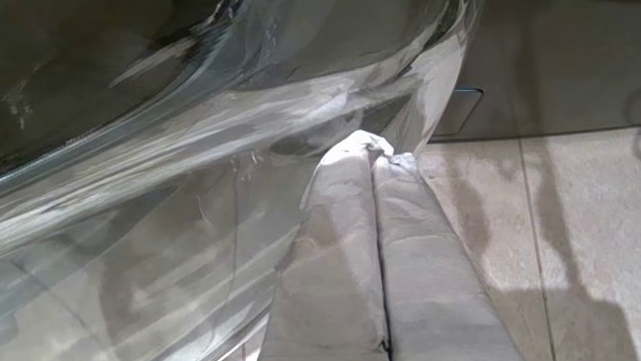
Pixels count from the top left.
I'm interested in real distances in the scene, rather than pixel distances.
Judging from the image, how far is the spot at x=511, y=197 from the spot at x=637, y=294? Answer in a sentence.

As the crow flies, the spot at x=511, y=197 to the spot at x=637, y=294 is 0.175 m.

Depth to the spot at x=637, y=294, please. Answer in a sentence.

As far as I can tell, the spot at x=637, y=294 is 0.715 m from the camera.

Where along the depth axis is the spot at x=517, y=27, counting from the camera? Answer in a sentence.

The spot at x=517, y=27 appears at a camera distance of 0.523 m.

